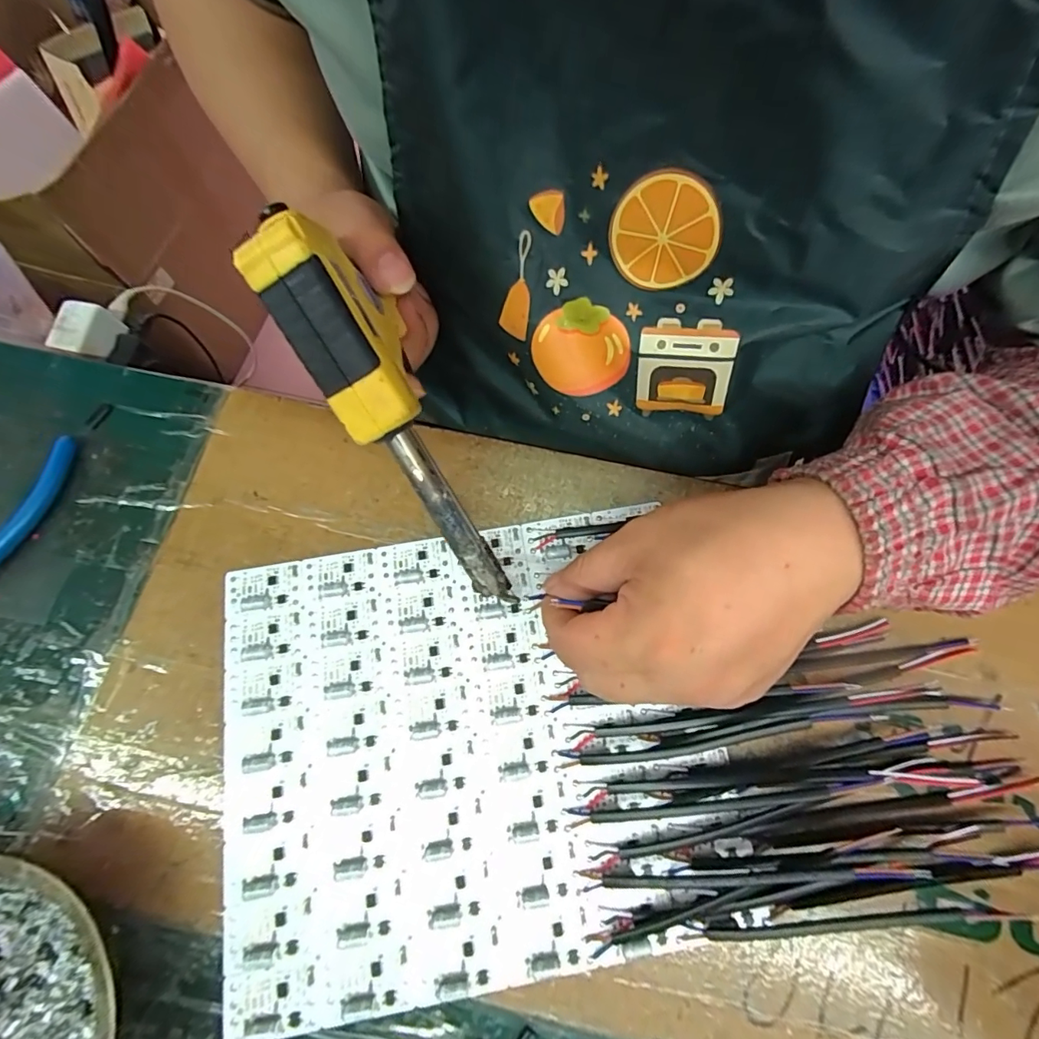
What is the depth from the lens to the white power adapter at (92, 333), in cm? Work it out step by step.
Edge pixels: (54, 318), (126, 333)
True size across the view ~ 5.8 cm
Size in the image = sqrt((126 - 54)**2 + (333 - 318)**2) = 74 px
Focal length ~ 480 px
Distance = focal length * true size / size in the image = 480 * 5.8 / 74 = 37.6 cm
